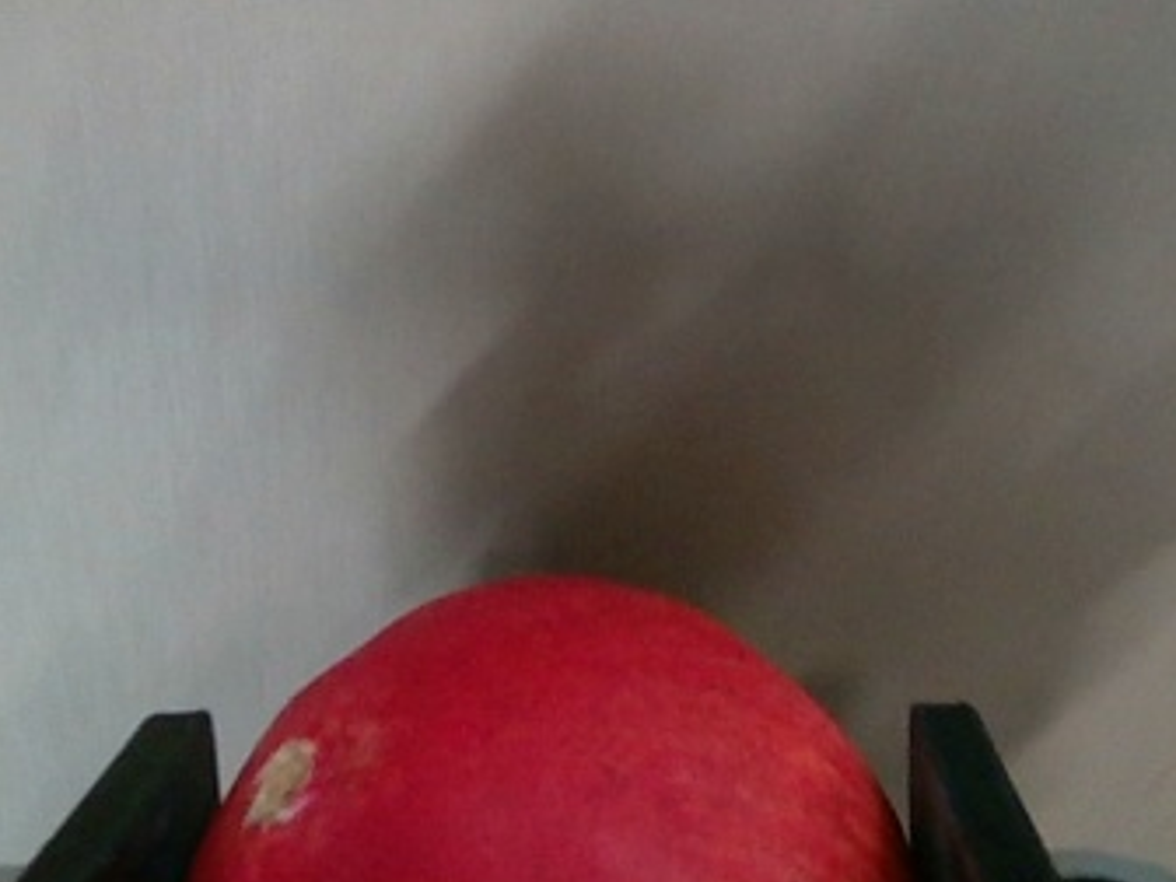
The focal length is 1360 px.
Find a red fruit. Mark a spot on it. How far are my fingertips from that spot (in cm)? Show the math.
Where the fingertips would meet: at (563, 747), depth ≈ 16.4 cm
Red fruit: at (554, 841), depth ≈ 11.5 cm
Ahead = object depth - fingertip depth = 11.5 - 16.4 = -4.9 cm
Right of the fingertips ≈ 0.2 cm
Down from the fingertips ≈ -1.0 cm
Distance = √(ahead² + right² + down²) = √((-4.9)² + 0.2² + (-1.0)²) = 5.0 cm
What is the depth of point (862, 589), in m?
0.172
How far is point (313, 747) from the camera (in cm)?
12.6
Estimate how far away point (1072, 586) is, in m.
0.172
